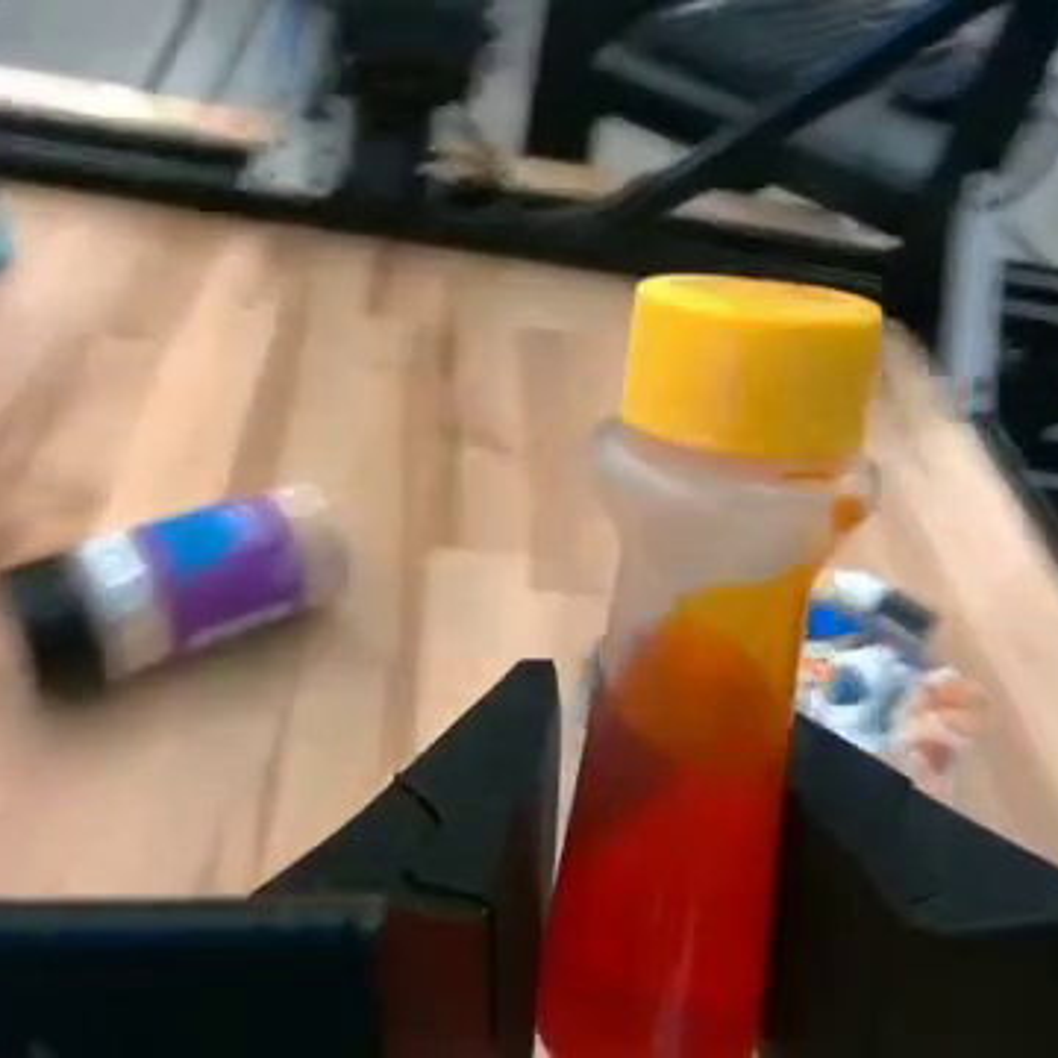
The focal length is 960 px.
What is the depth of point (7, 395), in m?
0.424
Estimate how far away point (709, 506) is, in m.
0.056
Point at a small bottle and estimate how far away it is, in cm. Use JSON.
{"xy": [166, 586], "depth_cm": 30.8}
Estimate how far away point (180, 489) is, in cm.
40.2
